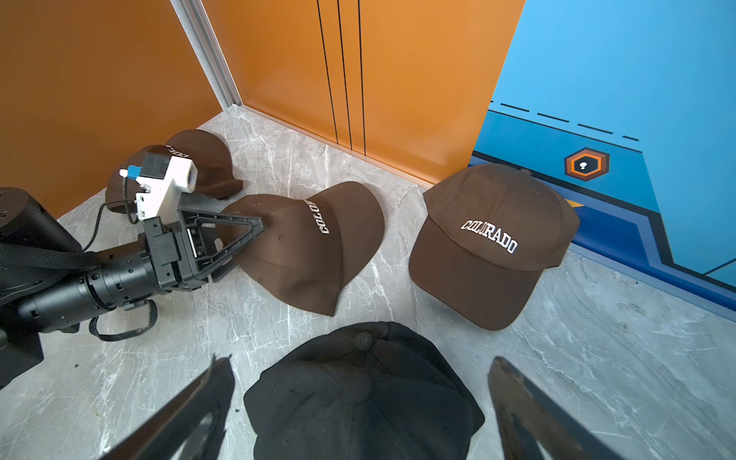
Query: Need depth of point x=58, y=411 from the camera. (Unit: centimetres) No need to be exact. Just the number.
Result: 30
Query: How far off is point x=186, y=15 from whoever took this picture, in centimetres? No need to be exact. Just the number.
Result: 53
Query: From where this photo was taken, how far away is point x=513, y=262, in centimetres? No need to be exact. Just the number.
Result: 33
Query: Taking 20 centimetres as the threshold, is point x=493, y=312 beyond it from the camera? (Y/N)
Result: Y
